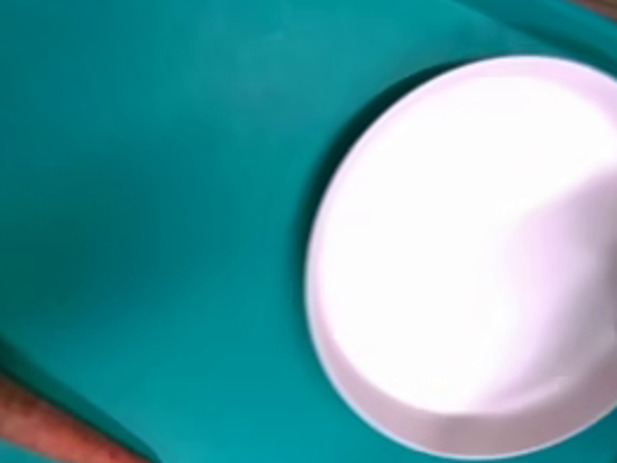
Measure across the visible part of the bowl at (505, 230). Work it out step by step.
Actual size ≈ 19.2 cm
Edge pixels: (398, 441), (599, 71)
Apparent size = √((599 − 398)² + (441 − 71)²) = 421 px
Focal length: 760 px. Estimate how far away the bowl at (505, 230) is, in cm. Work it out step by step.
Distance = focal length × actual size / apparent size = 760 × 19.2 / 421 = 34.7 cm
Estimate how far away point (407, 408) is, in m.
0.373
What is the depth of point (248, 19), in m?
0.319
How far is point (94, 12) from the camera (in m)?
0.310
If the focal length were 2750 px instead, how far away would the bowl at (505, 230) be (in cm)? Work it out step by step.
Distance = focal length × actual size / apparent size = 2750 × 19.2 / 421 = 125.4 cm
